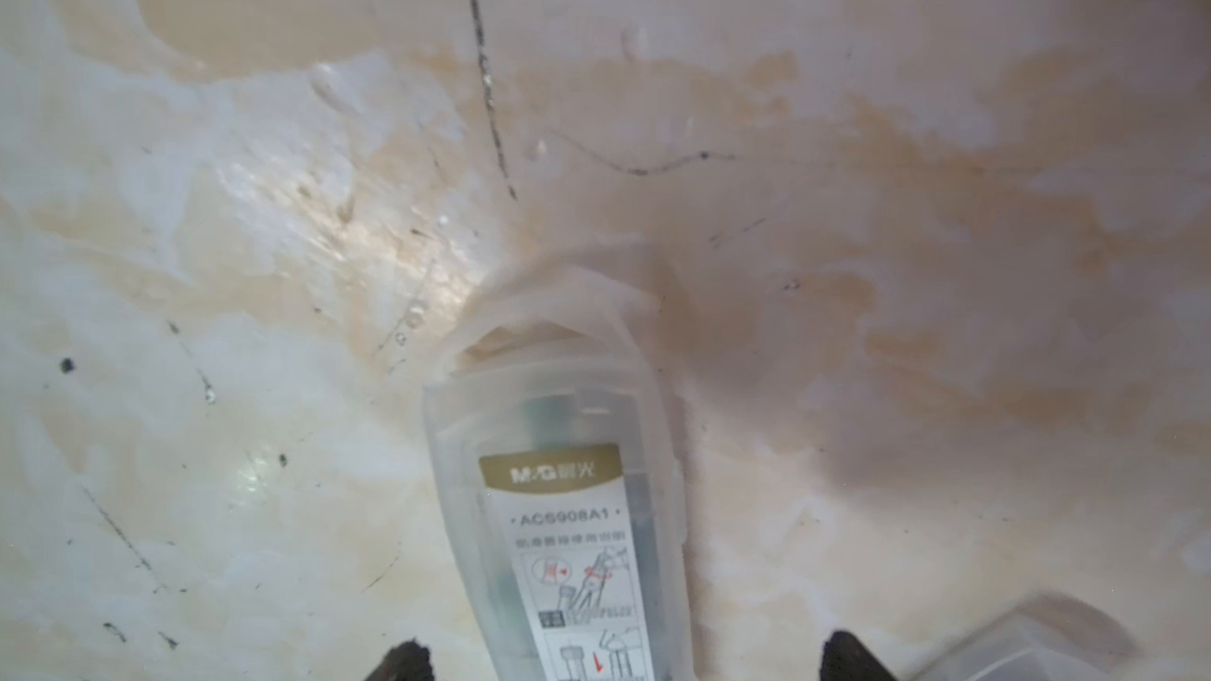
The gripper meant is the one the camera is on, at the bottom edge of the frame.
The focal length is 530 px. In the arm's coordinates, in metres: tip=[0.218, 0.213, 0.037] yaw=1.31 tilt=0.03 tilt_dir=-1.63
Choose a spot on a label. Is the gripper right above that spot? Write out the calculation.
Label: at (583, 576)
Going straight down, the gripper lands at: (633, 609)
Offset right in the image ≈ -0.010 m
Offset up in the image ≈ 0.009 m
Image right, in the arm's axes = (cos(yaw), sin(yaw)) = (cos(1.31), sin(1.31)) = (0.258, 0.966)
Image up, in the arm's axes = (-sin(yaw), cos(yaw)) = (-0.966, 0.258)
Move = offset right · image right + offset up · image up = -0.010 · (0.258, 0.966) + 0.009 · (-0.966, 0.258) = (-0.011, -0.007) m
Target = tip + move = (0.218, 0.213) + (-0.011, -0.007) = (0.207, 0.206) m
Distance to move = √((-0.011)² + (-0.007)²) = 0.013 m
Lined up (within 0.02 m)? 0.013 < 0.02, so yes
